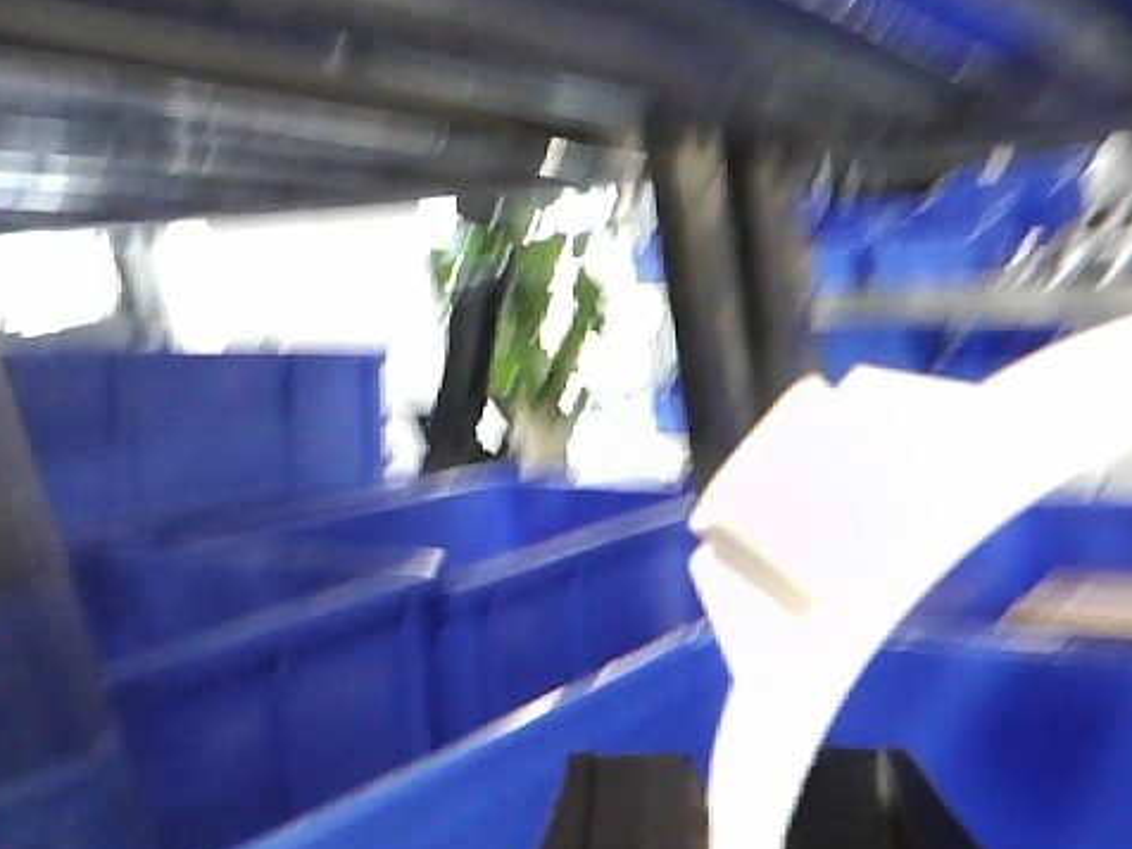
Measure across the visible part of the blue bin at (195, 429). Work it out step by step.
True span ≈ 16.2 cm
Endpoints: (195, 355), (195, 510)
Span in pixels = 510 − 355 = 155 px
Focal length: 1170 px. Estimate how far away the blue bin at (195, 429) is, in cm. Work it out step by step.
Depth = focal length × true span ÷ span in pixels = 1170 × 16.2 ÷ 155 = 122.3 cm
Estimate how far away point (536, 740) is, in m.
0.532
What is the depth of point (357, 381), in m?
1.290
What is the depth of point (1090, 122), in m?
0.908
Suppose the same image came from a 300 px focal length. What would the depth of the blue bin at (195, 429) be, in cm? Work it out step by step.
Depth = focal length × true span ÷ span in pixels = 300 × 16.2 ÷ 155 = 31.4 cm
